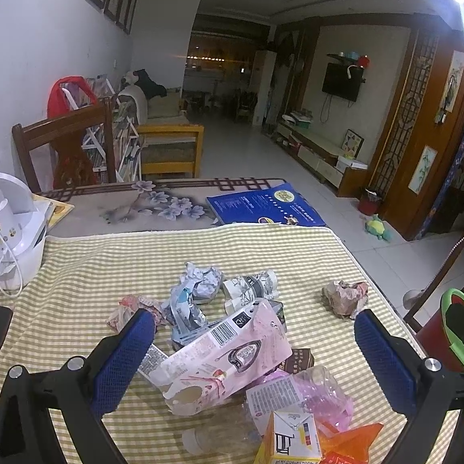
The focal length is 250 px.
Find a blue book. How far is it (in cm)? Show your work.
Pixel: (265, 207)
Endpoints: (206, 201), (309, 203)
Span in the image = √((309 - 206)² + (203 - 201)²) = 103 px
Physical span ≈ 27.8 cm
Distance from the camera = focal length × physical span / span in the image = 250 × 27.8 / 103 = 67.5 cm
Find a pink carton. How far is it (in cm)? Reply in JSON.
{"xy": [226, 354], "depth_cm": 23.1}
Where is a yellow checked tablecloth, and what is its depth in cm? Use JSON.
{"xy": [101, 270], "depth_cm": 37.3}
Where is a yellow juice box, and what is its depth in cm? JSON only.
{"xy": [287, 452], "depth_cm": 13.0}
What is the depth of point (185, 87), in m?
4.673
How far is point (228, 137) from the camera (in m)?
3.605
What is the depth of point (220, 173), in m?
2.522
